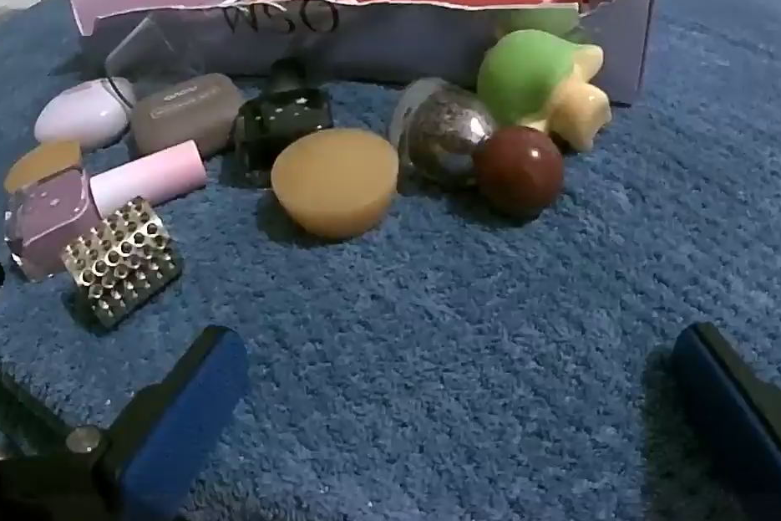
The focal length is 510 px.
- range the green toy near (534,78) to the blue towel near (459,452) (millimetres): 118
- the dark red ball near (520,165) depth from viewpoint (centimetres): 14
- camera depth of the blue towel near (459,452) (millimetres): 95
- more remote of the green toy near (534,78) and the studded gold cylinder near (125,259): green toy
